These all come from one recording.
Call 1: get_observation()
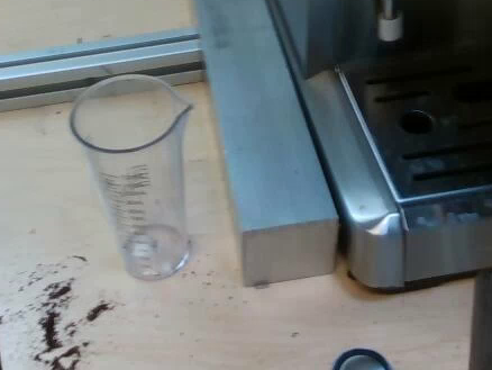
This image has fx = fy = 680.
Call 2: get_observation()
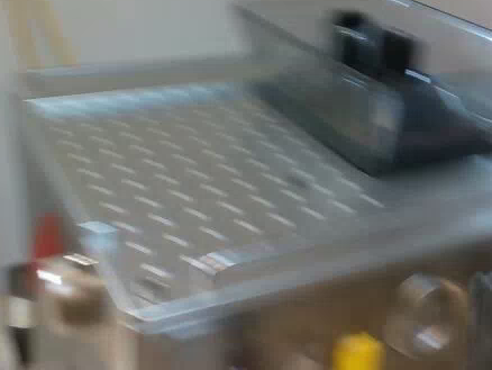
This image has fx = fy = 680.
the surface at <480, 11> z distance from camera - 891mm
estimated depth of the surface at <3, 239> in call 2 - 822mm
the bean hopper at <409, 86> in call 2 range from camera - 361mm
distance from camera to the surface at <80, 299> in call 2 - 311mm
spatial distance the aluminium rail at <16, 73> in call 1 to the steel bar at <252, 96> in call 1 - 185mm
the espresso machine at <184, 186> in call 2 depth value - 344mm
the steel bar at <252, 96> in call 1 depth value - 420mm
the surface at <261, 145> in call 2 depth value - 391mm
